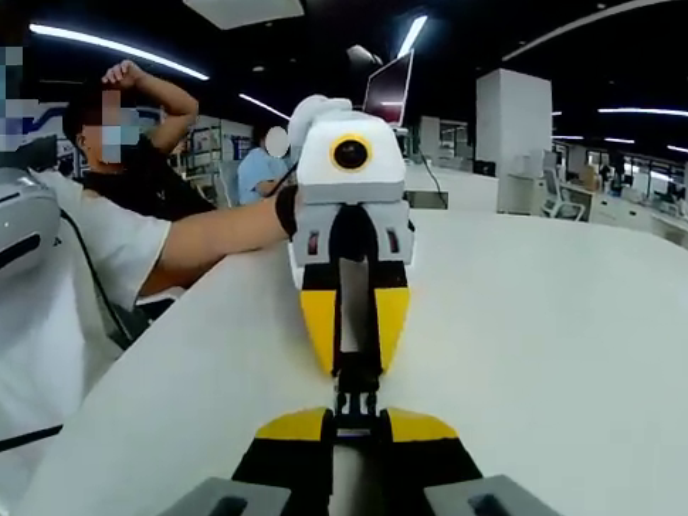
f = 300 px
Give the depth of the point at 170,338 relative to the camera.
Roughly 0.177 m

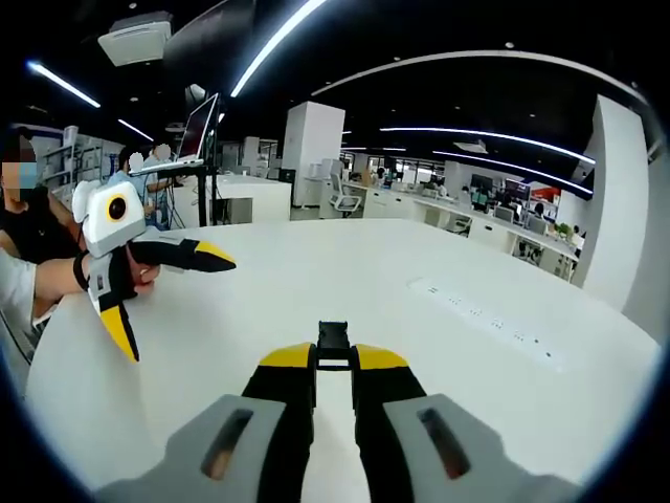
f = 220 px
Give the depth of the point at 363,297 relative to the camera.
Roughly 0.299 m

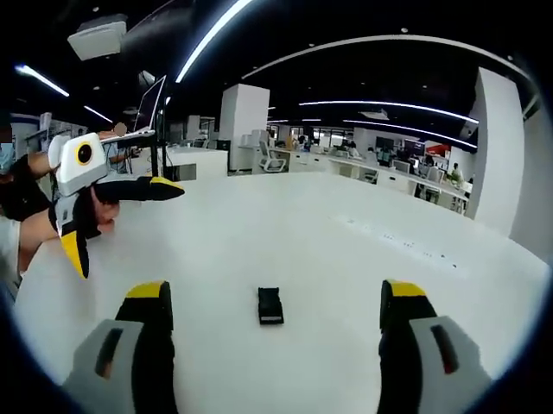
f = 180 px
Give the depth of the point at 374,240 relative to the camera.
Roughly 0.263 m

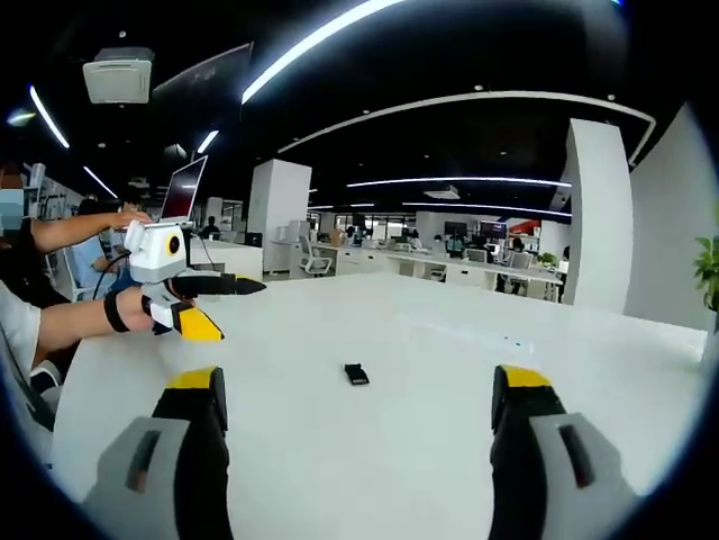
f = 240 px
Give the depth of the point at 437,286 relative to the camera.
Roughly 0.901 m

